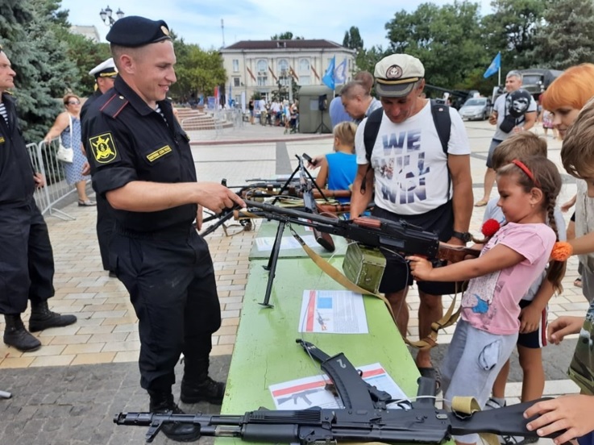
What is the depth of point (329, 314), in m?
2.252
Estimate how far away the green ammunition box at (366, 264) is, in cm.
225.2
